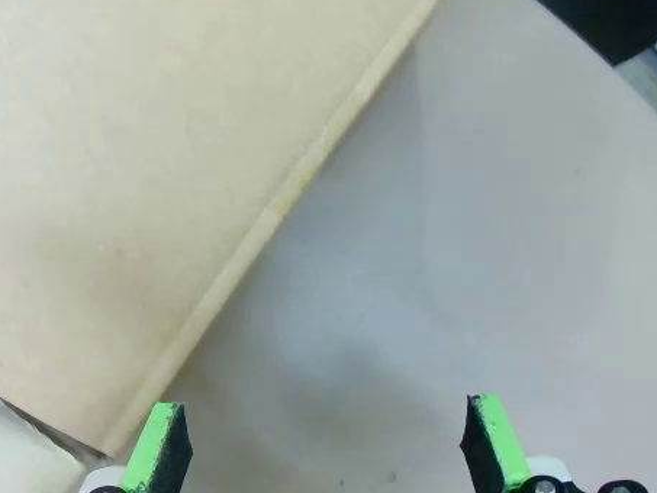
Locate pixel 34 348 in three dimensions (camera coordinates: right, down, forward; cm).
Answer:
(-7.9, 2.7, 12.3)

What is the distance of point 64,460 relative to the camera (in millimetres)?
129

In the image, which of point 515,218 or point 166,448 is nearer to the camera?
point 166,448

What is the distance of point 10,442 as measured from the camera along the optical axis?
0.402 feet

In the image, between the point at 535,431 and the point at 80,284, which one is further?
the point at 535,431

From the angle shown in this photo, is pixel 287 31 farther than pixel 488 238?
No

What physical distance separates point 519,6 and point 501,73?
0.061 meters

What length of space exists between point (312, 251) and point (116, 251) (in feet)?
0.452

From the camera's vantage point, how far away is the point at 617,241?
0.295 m

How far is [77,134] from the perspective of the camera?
0.408 ft

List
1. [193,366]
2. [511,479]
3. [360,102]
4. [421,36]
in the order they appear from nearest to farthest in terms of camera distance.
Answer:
1. [511,479]
2. [360,102]
3. [193,366]
4. [421,36]

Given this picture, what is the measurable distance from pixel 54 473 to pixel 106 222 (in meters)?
0.074

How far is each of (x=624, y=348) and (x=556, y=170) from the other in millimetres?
118

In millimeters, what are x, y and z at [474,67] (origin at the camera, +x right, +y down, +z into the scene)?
(89, -108, 296)

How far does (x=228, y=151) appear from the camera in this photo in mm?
147

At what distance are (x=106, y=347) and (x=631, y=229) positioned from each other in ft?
1.009

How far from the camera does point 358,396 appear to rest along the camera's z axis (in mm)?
255

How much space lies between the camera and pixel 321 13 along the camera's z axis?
0.518 ft

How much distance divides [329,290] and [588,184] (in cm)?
17.6

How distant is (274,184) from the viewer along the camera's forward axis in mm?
156

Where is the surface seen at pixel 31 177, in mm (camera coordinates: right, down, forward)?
(-76, -18, 119)

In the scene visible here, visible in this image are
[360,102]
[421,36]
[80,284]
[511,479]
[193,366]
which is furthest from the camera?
[421,36]

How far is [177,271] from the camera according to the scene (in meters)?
0.143
